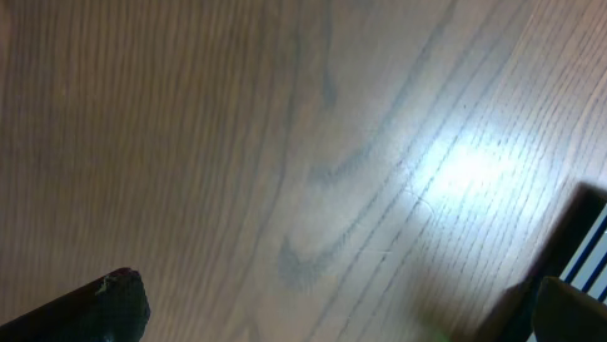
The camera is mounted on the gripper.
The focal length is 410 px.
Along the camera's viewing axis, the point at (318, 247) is 29.5 centimetres out.
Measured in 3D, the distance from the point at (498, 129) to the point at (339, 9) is 13.6 centimetres.
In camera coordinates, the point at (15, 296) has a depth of 29.3 centimetres.
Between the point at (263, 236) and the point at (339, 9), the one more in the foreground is the point at (339, 9).
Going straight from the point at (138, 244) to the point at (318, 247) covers 12.3 centimetres.
